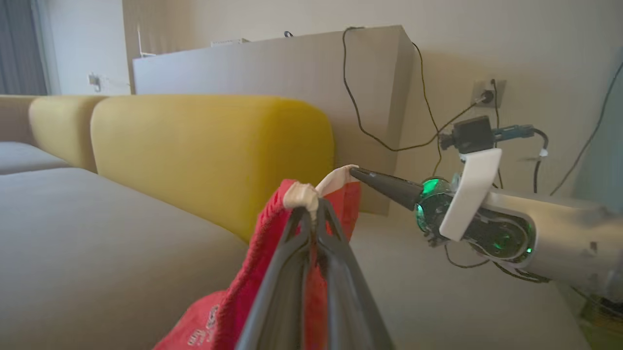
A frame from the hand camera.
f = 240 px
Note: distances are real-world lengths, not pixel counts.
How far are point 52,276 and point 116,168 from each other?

My estimate is 76.3 cm.

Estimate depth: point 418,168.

About 93.8 cm.

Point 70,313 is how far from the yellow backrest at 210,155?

Best guess: 43.4 cm.

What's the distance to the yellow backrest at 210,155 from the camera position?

About 65.7 cm.

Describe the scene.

A gripper in the foreground holds a red cloth item with a whitish edge, and a second robot arm on the right reaches toward it with a dark, pointed gripper. Behind them is a grey sofa with yellow back cushions. A grey panel, a wall outlet and several dark cables are visible by the wall.

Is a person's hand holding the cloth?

No, robot grippers are holding it.

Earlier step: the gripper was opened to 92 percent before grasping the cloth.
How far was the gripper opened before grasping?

It was opened to 92 percent.

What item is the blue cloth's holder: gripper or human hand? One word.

Gripper, but the cloth is red.

